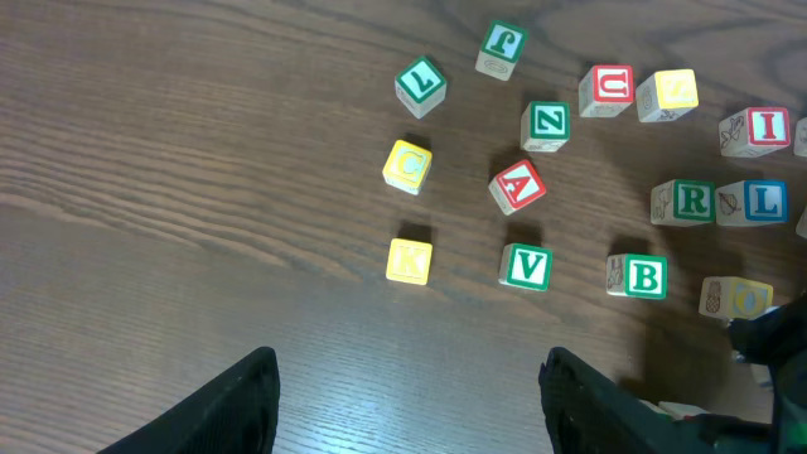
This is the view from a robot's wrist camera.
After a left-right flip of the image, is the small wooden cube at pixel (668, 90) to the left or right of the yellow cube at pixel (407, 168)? left
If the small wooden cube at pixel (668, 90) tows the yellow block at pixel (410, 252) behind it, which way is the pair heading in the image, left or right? right
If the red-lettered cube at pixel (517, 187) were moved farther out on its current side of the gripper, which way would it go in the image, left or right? right
